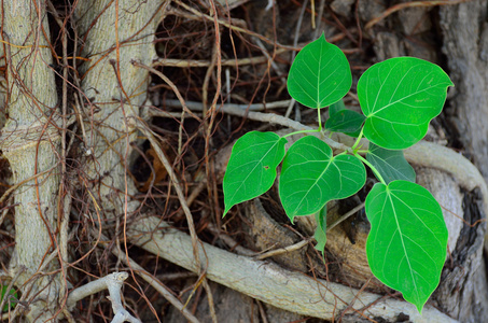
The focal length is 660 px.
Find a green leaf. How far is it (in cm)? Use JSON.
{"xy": [406, 239], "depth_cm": 54.5}
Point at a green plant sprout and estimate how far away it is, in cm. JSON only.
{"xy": [346, 171], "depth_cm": 55.8}
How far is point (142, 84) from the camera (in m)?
0.694
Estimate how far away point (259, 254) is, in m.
0.684
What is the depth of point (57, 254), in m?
0.640
